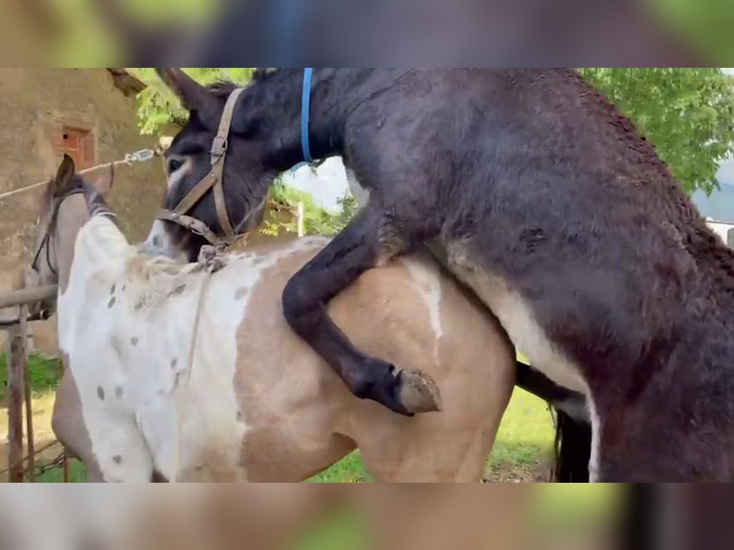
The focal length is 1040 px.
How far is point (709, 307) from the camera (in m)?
2.70
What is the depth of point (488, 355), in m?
2.82
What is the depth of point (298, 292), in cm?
282.6
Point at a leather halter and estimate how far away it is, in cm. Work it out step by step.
Location: (208, 184)
Opposite edges: (199, 233), (235, 89)
Apparent size = sqrt((235 - 199)**2 + (233 - 89)**2) = 148 px
True size ~ 45.3 cm
Distance from the camera = focal length * true size / apparent size = 1040 * 45.3 / 148 = 318.3 cm
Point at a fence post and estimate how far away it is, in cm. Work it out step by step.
Location: (16, 398)
Opposite edges: (14, 481), (21, 307)
Apparent size = sqrt((21 - 14)**2 + (481 - 307)**2) = 174 px
True size ~ 58.5 cm
Distance from the camera = focal length * true size / apparent size = 1040 * 58.5 / 174 = 349.7 cm
